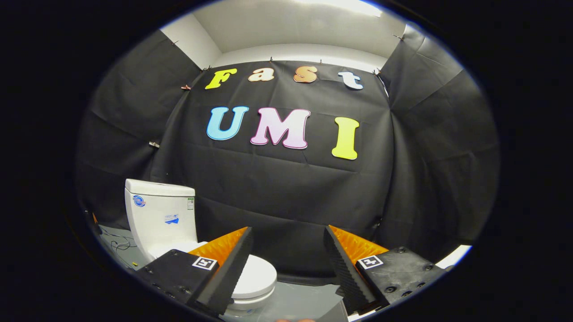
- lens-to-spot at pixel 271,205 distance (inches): 31.5
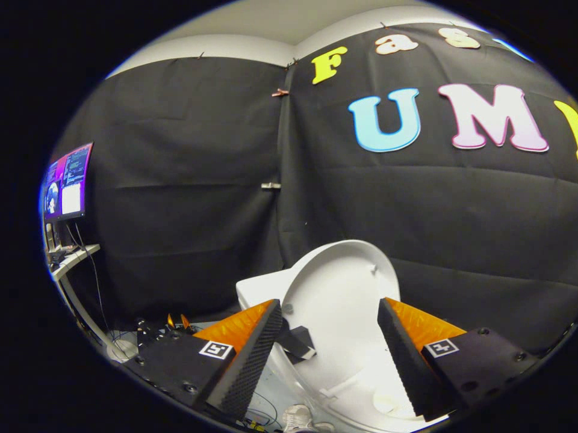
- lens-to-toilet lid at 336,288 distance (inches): 13.4
